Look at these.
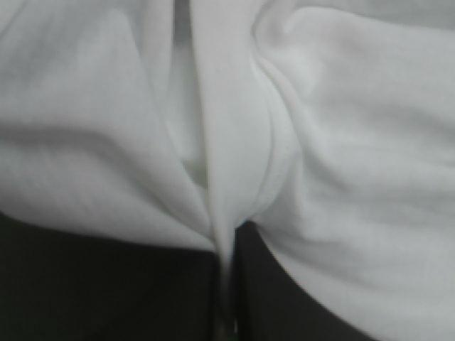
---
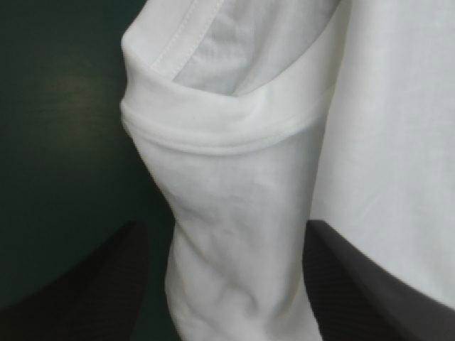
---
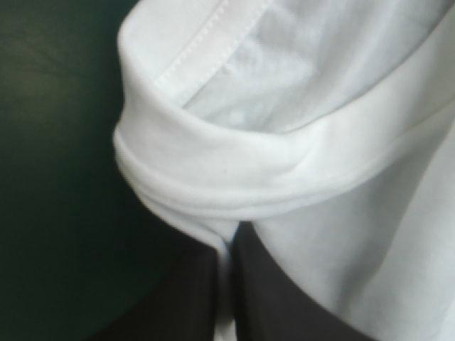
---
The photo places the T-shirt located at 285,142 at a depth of 10.4 cm.
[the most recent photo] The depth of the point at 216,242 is 10.0 cm.
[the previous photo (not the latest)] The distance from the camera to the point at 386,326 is 6.4 cm.
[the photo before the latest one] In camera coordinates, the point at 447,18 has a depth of 14.8 cm.
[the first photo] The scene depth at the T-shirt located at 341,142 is 10.4 cm.
